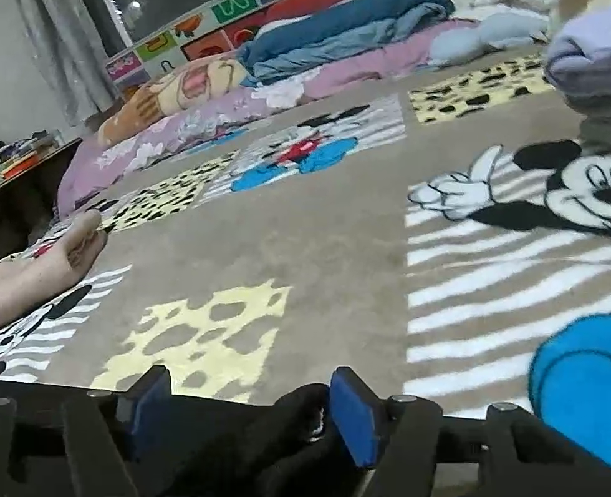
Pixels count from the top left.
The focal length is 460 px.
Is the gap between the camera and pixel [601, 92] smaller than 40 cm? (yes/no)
Yes.
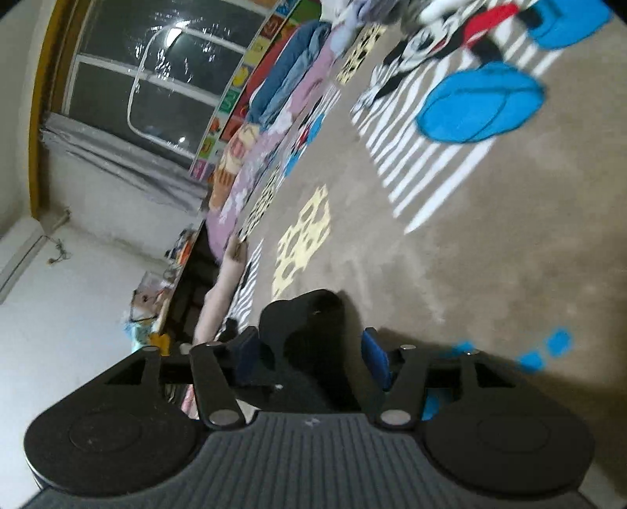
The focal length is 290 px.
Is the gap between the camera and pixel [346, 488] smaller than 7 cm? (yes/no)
Yes.
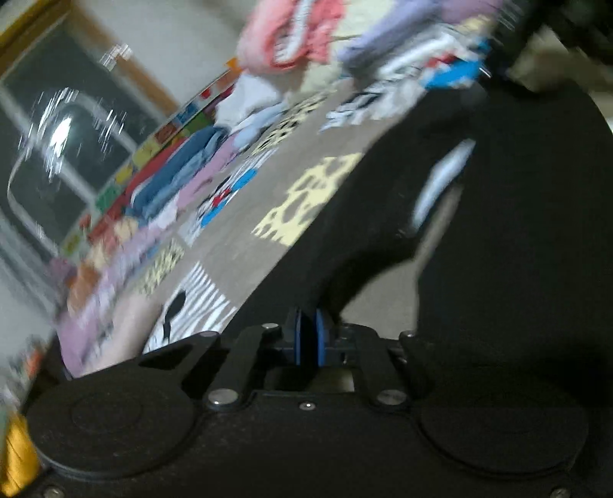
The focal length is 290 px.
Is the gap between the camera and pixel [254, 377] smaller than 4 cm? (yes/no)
No.
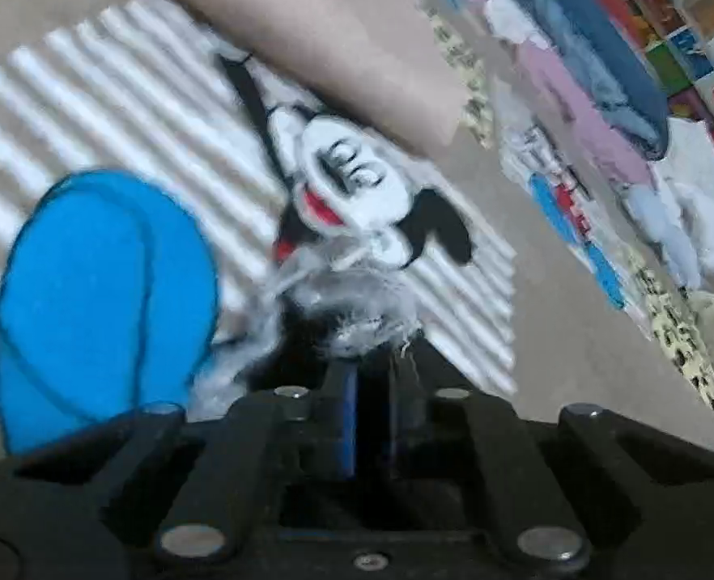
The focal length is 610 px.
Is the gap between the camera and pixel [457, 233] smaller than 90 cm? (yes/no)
Yes.
